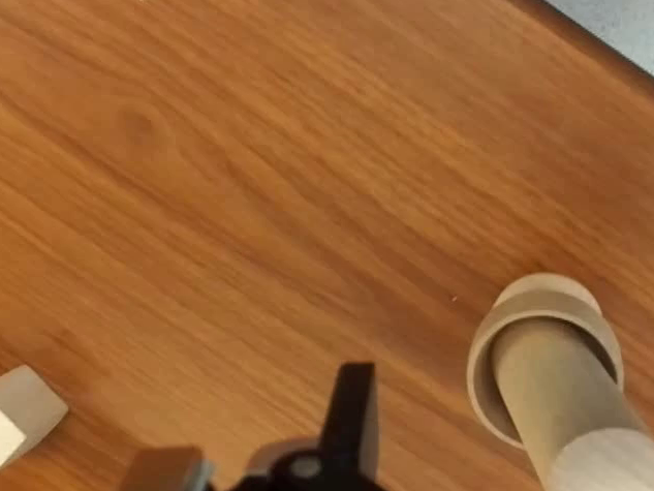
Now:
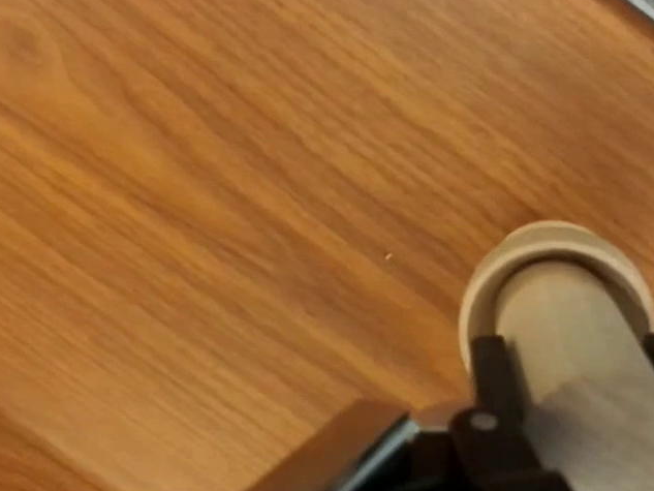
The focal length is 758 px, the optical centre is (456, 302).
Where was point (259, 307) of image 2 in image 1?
[345, 343]
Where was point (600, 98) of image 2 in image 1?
[634, 165]
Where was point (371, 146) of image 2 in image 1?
[438, 208]
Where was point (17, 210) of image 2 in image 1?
[138, 264]
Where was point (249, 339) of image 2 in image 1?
[336, 369]
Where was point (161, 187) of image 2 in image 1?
[260, 244]
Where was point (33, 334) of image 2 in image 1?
[152, 367]
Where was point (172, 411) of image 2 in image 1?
[271, 430]
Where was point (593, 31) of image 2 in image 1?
[627, 109]
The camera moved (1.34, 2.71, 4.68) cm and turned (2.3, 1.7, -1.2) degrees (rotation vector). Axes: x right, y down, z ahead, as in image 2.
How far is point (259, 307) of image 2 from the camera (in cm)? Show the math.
Same point in image 1: (345, 343)
Lens distortion: small
With the camera's turn undone = (345, 343) rotated by (-2.3, -1.7, 1.2) degrees = (320, 371)
Shift in y = 371 − 307 = 64 px
Pixels from centre = 371 − 302 = 69 px
Depth = (focal length × move down − pixels from centre × move ahead) / shift = (758 × 2.71 − 69 × 4.68) / 64 = (2054.18 − 322.92) / 64 = 1731.26 / 64 = 27.1 cm
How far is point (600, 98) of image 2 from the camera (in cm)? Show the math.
Same point in image 1: (634, 165)
Lens distortion: small
With the camera's turn undone = (634, 165) rotated by (-2.3, -1.7, 1.2) degrees = (612, 200)
Shift in y = 200 − 98 = 102 px
Pixels from centre = 200 − 302 = -102 px
Depth = (focal length × move down − pixels from centre × move ahead) / shift = (758 × 2.71 − (-102) × 4.68) / 102 = (2054.18 − (-477.36)) / 102 = 2531.54 / 102 = 24.8 cm
